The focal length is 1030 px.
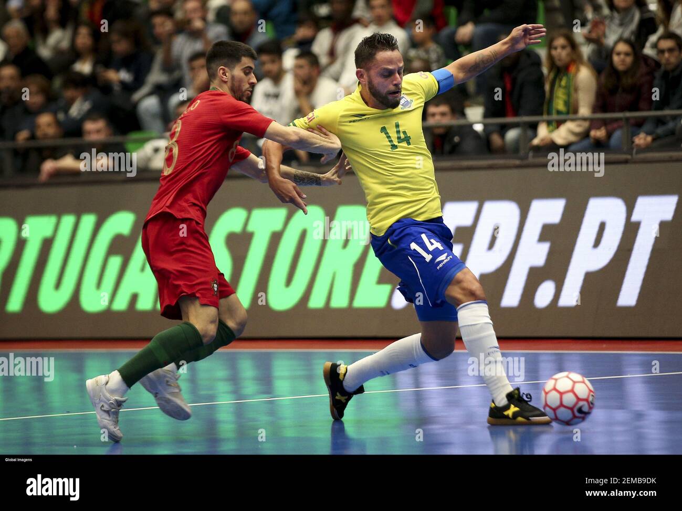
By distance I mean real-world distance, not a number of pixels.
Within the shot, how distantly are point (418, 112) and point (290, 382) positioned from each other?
3.35 metres

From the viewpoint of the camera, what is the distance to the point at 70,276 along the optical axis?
14.6 metres

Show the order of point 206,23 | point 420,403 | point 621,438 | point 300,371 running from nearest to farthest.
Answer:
point 621,438
point 420,403
point 300,371
point 206,23

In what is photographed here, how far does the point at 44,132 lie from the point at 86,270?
3.02 meters

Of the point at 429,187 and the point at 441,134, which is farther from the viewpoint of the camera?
the point at 441,134

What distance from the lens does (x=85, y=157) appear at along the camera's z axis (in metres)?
15.2

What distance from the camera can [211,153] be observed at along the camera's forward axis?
7121 millimetres

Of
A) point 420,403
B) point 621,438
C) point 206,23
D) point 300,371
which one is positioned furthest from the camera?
point 206,23

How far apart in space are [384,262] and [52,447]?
2.62 meters

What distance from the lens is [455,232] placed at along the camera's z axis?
1300 centimetres

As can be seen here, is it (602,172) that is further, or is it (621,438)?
(602,172)

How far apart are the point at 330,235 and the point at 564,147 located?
10.5 feet

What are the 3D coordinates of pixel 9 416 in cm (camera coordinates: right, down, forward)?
(-264, 128, 819)

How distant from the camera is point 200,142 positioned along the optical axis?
710cm

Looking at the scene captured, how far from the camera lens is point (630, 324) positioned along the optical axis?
39.9ft

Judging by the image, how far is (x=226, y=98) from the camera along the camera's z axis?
707 centimetres

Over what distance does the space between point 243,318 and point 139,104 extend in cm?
978

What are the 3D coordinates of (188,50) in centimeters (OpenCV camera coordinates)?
(-245, -329, 1650)

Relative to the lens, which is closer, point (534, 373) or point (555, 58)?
point (534, 373)

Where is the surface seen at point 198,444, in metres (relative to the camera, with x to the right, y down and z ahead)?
(-0.93, 1.23, 6.71)

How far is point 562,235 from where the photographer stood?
1247cm

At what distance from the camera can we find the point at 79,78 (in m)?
16.9

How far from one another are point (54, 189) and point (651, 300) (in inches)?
331
